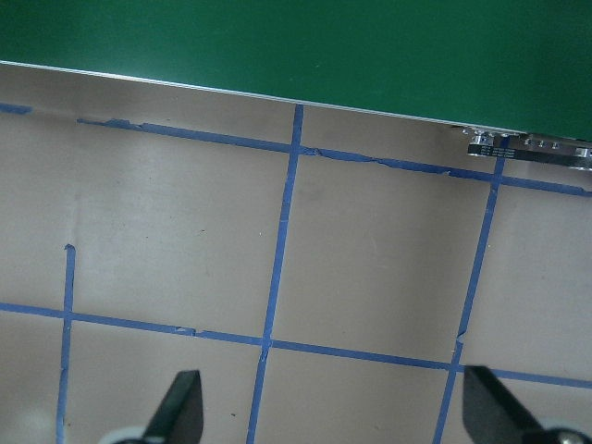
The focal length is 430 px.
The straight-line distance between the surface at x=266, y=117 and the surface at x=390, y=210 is eighteen centimetres.
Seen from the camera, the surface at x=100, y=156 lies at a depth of fifty centimetres.
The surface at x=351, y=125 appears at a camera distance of forty-nine centimetres.
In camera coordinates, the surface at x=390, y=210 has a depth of fifty-one centimetres.
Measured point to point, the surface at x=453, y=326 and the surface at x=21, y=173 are fifty-five centimetres apart.
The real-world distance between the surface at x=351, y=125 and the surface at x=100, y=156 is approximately twenty-nine centimetres.
